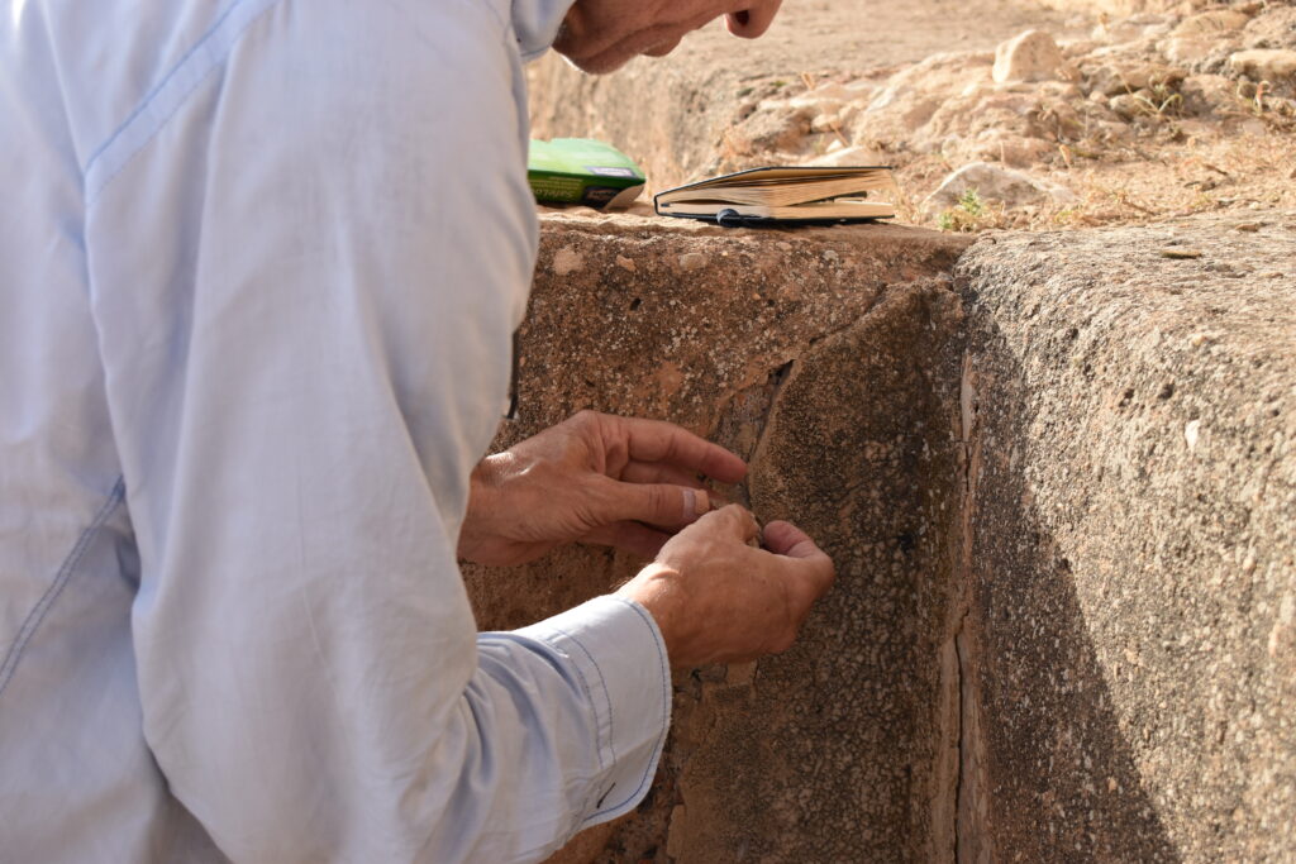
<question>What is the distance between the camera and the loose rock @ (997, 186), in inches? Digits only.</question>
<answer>65.3</answer>
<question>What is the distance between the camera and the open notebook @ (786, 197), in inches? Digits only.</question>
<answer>55.9</answer>
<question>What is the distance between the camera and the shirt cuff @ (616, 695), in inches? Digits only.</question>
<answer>42.2</answer>
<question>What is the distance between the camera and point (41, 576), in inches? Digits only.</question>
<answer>37.4</answer>
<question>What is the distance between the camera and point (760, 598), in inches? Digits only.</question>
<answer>47.3</answer>
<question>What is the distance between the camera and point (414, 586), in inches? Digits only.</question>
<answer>36.8</answer>
